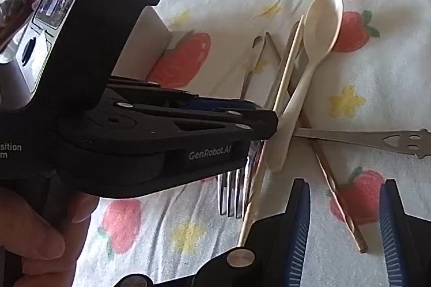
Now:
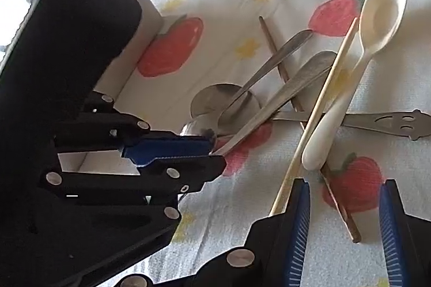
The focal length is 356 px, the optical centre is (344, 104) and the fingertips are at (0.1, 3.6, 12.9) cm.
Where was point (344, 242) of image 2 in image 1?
[351, 253]
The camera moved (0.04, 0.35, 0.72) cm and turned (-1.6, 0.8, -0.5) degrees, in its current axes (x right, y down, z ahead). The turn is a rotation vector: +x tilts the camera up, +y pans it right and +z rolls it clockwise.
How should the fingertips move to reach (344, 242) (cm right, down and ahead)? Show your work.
Match in image 1: (351, 253)
Lens distortion: too large to triangulate
Depth ≈ 17.5 cm
Right of the camera ≈ 0.0 cm
Down from the camera ≈ 7.2 cm
From the fingertips = (right, down, depth) - fingertips = (0.0, 7.2, 17.5) - (0.1, 3.6, 12.9) = (-0.1, 3.6, 4.6) cm
Between the fingers? no
